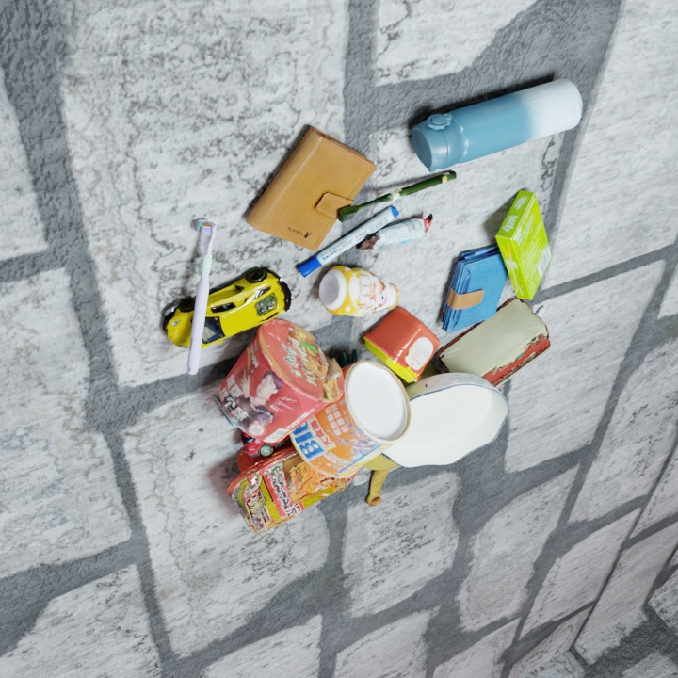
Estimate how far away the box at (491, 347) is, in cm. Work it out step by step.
Edges: (441, 372), (531, 308)
True span across the line of sight ≈ 17.3 cm
Span in pixels = √((531 - 441)² + (372 - 308)²) = 110 px
Focal length ≈ 860 px
Distance = focal length · true span / span in pixels = 860 · 17.3 / 110 = 135.3 cm
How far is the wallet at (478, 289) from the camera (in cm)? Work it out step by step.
Edges: (488, 246), (463, 328)
True span across the line of sight ≈ 12.8 cm
Span in pixels = √((488 - 463)² + (328 - 246)²) = 86 px
Distance = focal length · true span / span in pixels = 860 · 12.8 / 86 = 128.0 cm
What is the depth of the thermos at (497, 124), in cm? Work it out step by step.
Edges: (413, 149), (582, 99)
True span across the line of sight ≈ 21.4 cm
Span in pixels = √((582 - 413)² + (149 - 99)²) = 176 px
Distance = focal length · true span / span in pixels = 860 · 21.4 / 176 = 104.6 cm
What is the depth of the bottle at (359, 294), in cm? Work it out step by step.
Edges: (318, 288), (400, 295)
True span across the line of sight ≈ 10.6 cm
Span in pixels = √((400 - 318)² + (295 - 288)²) = 82 px
Distance = focal length · true span / span in pixels = 860 · 10.6 / 82 = 111.2 cm
